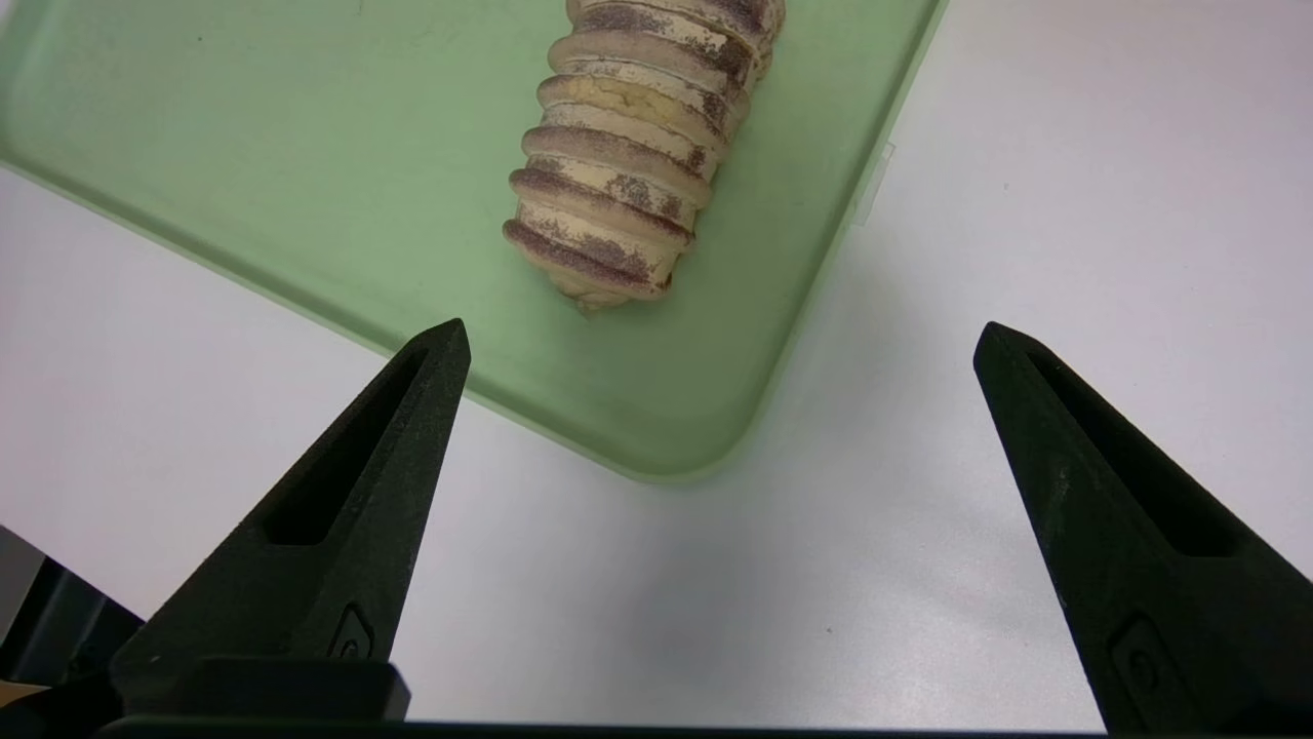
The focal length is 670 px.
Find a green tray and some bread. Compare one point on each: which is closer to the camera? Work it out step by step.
Green tray: at (284, 131), depth ≈ 27.4 cm
Bread: at (659, 63), depth ≈ 20.1 cm
Compare the depths: 20.1 < 27.4
Closer to the camera: bread
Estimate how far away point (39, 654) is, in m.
0.411
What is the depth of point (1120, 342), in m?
0.208
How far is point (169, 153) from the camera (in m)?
0.285
